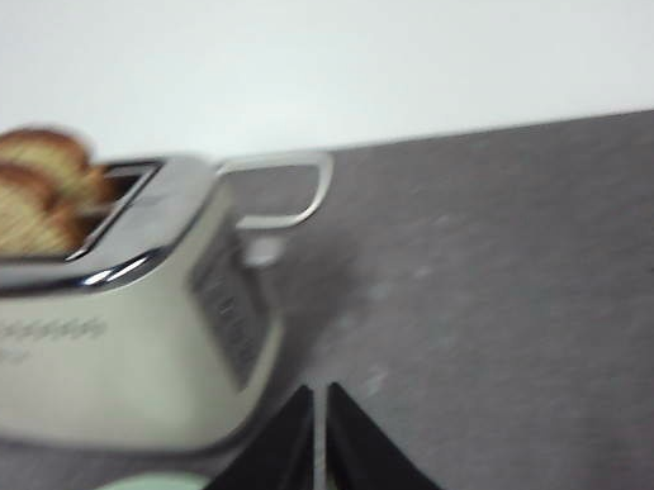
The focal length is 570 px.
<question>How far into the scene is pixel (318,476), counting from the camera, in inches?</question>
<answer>around 15.1 in</answer>
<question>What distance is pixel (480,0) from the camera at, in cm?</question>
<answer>around 63.2 cm</answer>
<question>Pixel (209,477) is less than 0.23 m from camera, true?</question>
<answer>no</answer>
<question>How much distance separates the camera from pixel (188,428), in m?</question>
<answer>around 0.380 m</answer>
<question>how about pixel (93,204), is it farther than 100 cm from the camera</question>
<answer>no</answer>
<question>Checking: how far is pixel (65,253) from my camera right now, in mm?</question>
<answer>around 332 mm</answer>
